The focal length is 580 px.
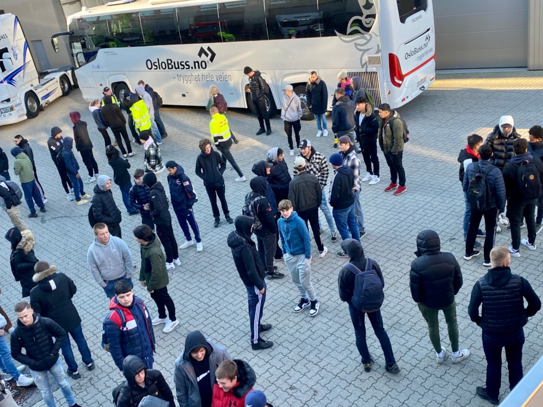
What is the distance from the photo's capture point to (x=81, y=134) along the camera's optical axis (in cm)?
1256

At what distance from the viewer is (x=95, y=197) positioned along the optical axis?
8.94 m

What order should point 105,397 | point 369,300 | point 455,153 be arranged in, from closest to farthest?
1. point 369,300
2. point 105,397
3. point 455,153

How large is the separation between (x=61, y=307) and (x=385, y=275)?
4364 mm

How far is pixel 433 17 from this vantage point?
14.9 metres

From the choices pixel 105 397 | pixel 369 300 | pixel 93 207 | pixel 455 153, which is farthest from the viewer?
pixel 455 153

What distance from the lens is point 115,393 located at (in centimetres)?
516

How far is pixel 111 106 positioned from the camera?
13.7 meters

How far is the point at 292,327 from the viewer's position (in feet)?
24.9

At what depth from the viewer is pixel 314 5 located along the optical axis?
13445 millimetres

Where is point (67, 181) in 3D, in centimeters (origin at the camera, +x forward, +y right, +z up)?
(1282, -453, 49)

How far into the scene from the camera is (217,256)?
381 inches

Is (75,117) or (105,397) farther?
(75,117)

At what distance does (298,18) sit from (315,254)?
277 inches

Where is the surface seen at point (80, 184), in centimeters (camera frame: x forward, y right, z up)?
(1254, -415, 42)

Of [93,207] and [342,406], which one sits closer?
[342,406]

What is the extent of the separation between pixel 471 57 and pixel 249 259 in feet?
42.5

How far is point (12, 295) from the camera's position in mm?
9594

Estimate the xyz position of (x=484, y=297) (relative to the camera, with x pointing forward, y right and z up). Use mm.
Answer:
(5387, 1987, -877)

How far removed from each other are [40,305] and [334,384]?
354 centimetres

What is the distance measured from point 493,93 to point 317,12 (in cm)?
504

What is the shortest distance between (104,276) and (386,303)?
3.75 metres
